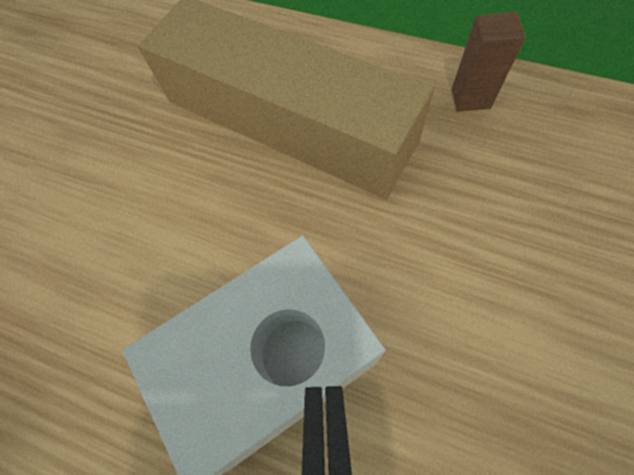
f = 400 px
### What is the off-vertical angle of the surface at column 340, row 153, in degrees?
0

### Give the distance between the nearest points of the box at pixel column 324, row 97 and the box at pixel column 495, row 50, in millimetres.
37

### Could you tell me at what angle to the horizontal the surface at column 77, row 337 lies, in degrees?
0

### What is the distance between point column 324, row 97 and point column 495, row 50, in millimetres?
106

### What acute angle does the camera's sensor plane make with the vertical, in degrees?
67

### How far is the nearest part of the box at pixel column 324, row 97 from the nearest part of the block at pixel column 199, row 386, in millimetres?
67

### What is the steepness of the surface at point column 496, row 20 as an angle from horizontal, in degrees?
0

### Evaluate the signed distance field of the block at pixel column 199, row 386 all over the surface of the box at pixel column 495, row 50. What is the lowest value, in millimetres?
157

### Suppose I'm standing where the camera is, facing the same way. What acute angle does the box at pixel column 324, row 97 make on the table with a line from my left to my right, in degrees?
30

